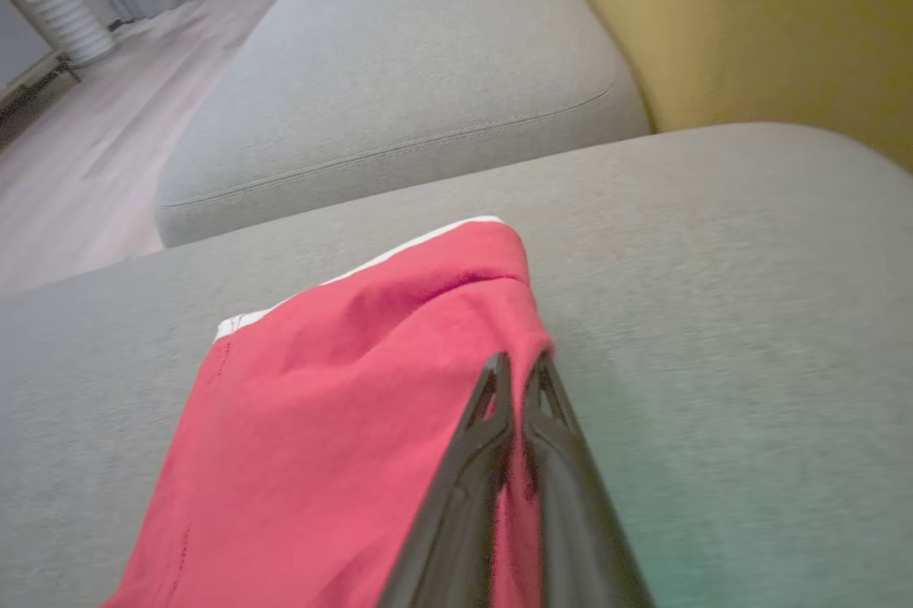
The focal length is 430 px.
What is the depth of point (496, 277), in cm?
14.4
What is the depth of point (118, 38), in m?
2.451
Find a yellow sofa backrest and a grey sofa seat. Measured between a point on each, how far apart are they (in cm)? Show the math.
Yellow sofa backrest: at (868, 61), depth ≈ 33.6 cm
Grey sofa seat: at (398, 86), depth ≈ 43.8 cm
Offset across the image ≈ 41.2 cm
Depth offset = 43.8 − 33.6 = 10.2 cm
Total distance = √(offset across the image² + depth offset²) = √(41.2² + 10.2²) = 42.4 cm
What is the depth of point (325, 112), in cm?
43.9
